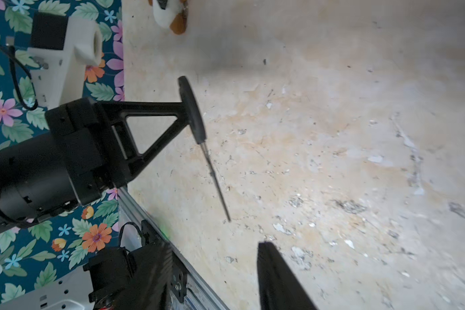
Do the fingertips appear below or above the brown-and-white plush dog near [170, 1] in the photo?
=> below
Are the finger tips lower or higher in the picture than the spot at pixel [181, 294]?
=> higher
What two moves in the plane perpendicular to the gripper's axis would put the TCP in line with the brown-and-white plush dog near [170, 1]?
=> 6.0 cm left, then 9.4 cm up
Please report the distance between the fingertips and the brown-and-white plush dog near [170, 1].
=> approx 33.6 cm
